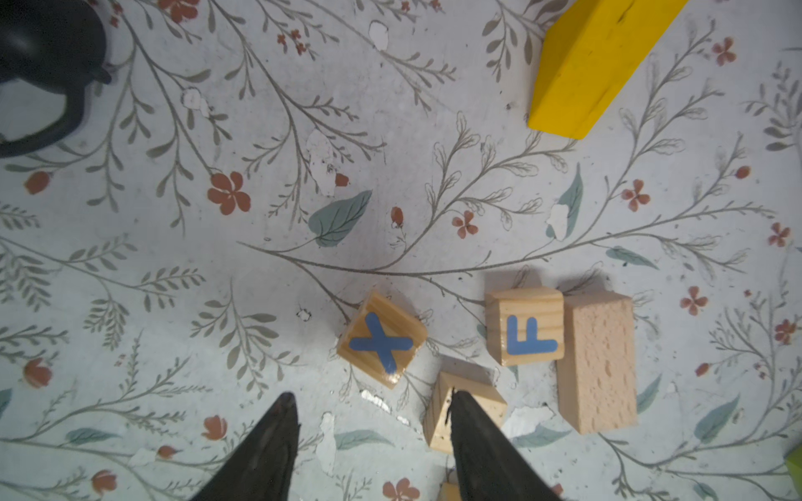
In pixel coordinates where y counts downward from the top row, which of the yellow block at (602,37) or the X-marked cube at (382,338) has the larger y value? the X-marked cube
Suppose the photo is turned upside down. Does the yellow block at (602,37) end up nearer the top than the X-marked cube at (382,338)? no
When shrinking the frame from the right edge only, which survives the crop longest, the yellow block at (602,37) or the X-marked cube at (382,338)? the X-marked cube
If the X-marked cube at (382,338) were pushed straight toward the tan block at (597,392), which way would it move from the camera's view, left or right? right
